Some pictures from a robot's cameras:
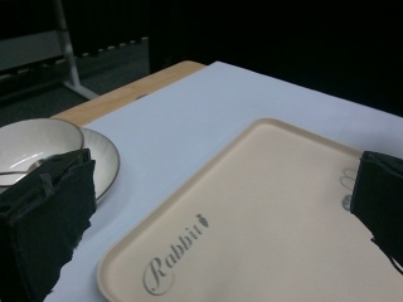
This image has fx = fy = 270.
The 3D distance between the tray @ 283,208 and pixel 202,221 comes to 0.104m.
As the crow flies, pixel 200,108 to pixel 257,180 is 0.206m.
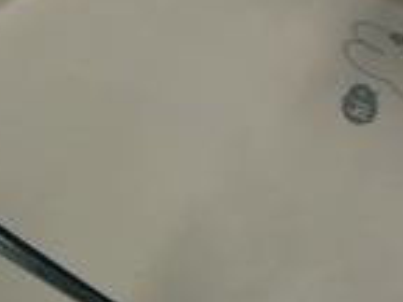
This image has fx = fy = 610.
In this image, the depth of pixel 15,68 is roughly 0.269m.
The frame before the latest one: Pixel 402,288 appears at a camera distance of 0.266m.
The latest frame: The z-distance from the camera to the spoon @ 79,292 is 0.216m.
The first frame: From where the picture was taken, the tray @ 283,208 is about 0.336m away.
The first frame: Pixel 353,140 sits 0.469m from the camera.
